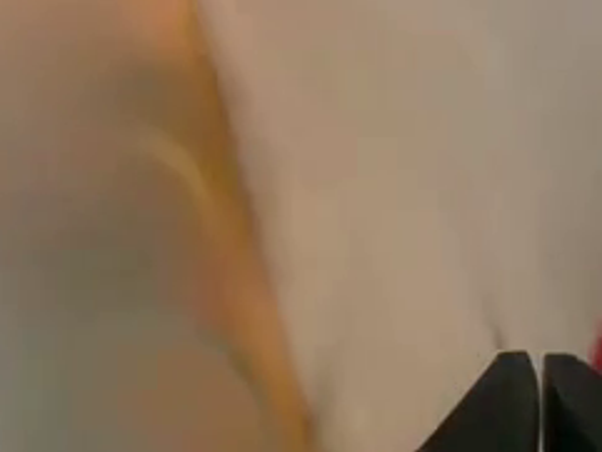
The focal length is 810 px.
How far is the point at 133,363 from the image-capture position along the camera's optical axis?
0.474 feet

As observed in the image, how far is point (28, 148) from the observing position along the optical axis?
14.9cm

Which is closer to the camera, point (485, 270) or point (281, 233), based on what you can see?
point (485, 270)

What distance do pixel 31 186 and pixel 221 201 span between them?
0.108 feet

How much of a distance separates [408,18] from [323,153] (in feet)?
0.099

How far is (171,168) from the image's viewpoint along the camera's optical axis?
0.516ft

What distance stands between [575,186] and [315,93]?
5.6 centimetres

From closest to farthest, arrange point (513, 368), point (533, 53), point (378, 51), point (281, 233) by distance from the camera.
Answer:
point (513, 368)
point (533, 53)
point (378, 51)
point (281, 233)

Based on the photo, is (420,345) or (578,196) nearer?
(578,196)

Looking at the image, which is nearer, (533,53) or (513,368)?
(513,368)

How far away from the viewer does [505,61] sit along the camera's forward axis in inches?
4.77

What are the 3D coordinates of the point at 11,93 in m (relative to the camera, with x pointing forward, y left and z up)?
(0.150, 0.048, 0.022)

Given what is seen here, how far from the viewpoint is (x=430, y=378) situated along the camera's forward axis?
0.136 metres

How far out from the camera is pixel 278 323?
0.161m

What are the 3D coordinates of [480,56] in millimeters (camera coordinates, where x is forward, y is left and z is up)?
(125, -28, 27)

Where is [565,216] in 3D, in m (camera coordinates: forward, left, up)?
(0.115, -0.039, 0.002)

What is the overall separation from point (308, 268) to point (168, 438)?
0.127ft

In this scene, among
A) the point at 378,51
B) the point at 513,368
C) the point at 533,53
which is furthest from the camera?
the point at 378,51

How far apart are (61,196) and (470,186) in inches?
2.75

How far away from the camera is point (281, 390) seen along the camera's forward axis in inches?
6.16

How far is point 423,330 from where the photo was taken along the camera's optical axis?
136mm

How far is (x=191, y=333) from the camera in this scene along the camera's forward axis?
15.0 centimetres

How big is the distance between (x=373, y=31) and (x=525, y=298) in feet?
0.176
